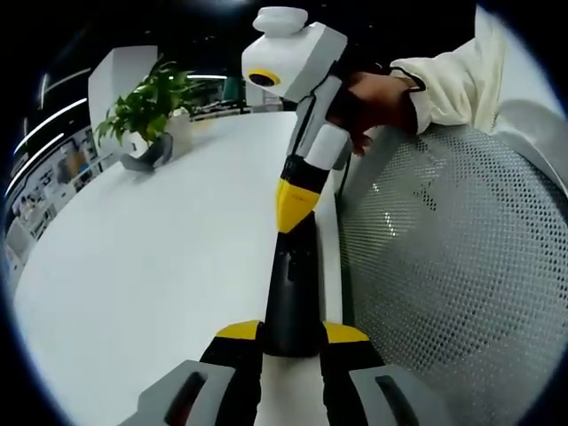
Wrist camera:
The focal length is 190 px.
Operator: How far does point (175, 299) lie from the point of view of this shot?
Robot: 13.4 centimetres
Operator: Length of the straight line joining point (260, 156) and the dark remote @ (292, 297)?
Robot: 33.5 centimetres
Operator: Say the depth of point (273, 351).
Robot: 9.9 centimetres
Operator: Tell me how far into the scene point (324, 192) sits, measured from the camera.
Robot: 25.9 centimetres
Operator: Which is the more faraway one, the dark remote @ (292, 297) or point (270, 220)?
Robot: point (270, 220)
